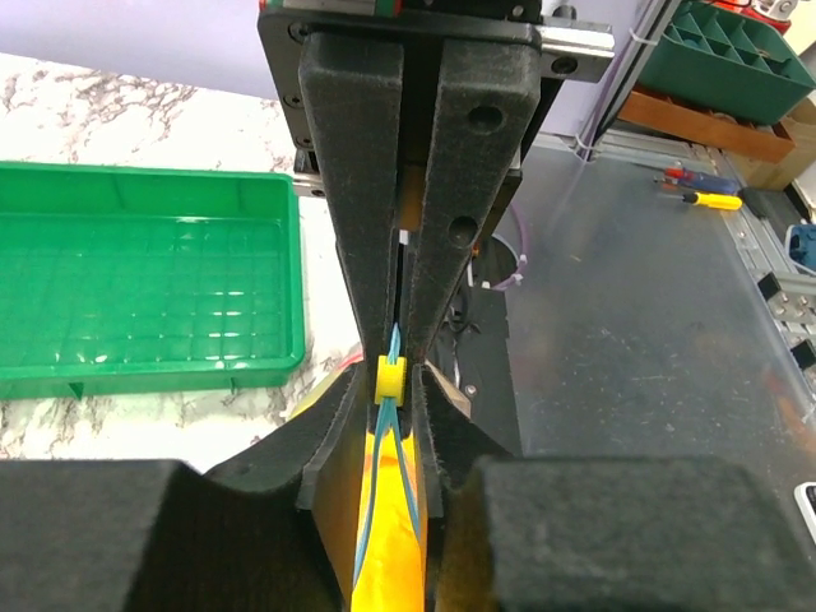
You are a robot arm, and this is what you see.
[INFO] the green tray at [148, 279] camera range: 50.9 cm
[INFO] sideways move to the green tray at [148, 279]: left by 26.3 cm
